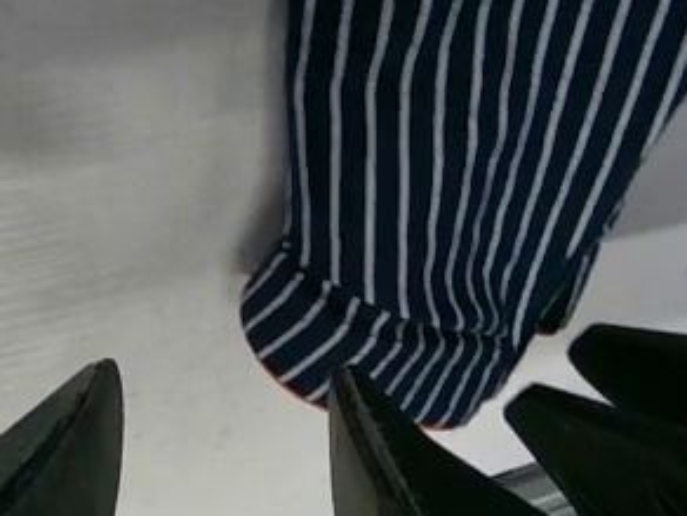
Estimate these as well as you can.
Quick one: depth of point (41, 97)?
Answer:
~157 millimetres
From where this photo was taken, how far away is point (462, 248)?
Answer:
~197 millimetres
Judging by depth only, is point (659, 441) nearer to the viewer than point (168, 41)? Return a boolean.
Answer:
false
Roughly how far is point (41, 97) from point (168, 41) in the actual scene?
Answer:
~24 millimetres
